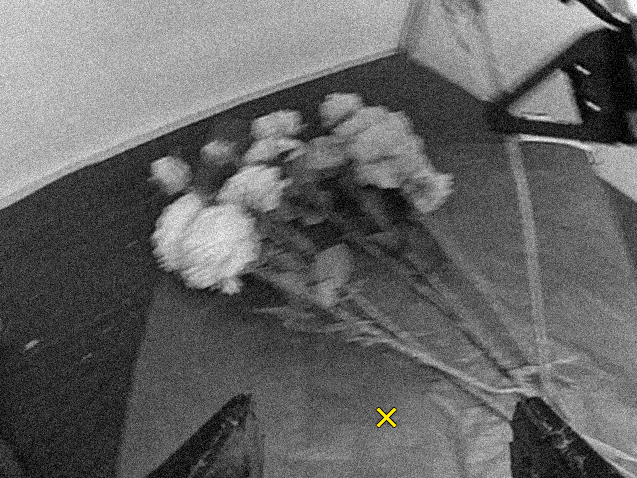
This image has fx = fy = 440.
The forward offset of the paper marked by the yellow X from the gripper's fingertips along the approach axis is fifteen centimetres.
